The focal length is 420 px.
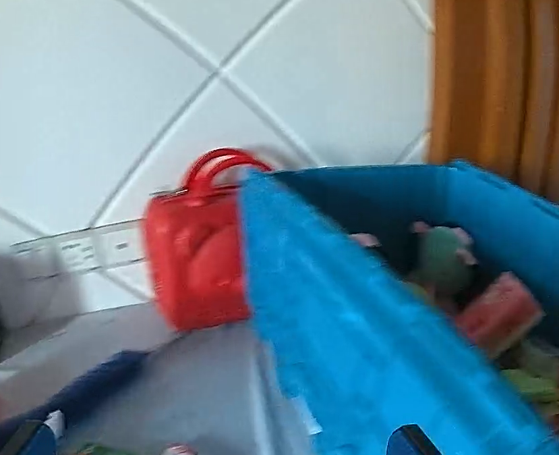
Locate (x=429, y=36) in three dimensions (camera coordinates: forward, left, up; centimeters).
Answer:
(79.6, -33.5, 42.5)

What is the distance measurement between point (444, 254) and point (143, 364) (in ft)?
1.661

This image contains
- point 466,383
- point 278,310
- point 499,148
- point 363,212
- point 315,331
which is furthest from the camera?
point 499,148

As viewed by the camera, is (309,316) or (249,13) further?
(249,13)

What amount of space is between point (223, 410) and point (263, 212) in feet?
0.903

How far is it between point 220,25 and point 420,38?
426 millimetres

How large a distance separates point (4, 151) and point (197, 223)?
0.355 metres

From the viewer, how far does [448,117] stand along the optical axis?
75.5 centimetres

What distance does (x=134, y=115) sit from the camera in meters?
0.647

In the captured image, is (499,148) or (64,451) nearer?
(64,451)

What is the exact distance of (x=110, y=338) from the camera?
659 mm

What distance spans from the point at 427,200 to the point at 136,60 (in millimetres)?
537

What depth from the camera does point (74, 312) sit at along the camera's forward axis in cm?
71.6

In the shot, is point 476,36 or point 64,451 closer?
point 64,451

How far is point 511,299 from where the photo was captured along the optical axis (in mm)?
461

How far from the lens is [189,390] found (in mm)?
555

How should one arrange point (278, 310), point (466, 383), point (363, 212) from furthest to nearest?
point (363, 212) > point (278, 310) > point (466, 383)

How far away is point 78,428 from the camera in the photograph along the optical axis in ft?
1.539

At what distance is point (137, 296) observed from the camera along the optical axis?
29.87 inches

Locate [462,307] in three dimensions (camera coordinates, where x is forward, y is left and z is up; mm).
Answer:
(606, -294, -114)

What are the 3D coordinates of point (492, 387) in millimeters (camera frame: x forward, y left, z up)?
(194, -120, -80)

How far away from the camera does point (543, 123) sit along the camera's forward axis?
804 mm

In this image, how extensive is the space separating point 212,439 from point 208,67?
580mm
